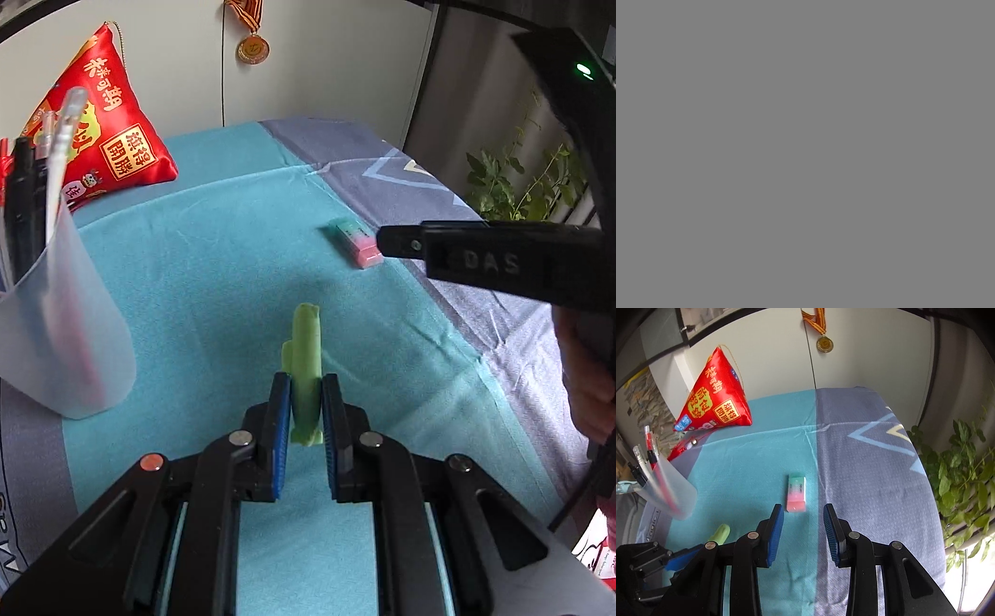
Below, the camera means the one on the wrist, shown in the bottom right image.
How much jaw opening does the green-and-pink eraser located at [796, 493] require? Round it.
2cm.
Depth reading at the table located at [865, 450]?
Options: 19cm | 8cm | 12cm
19cm
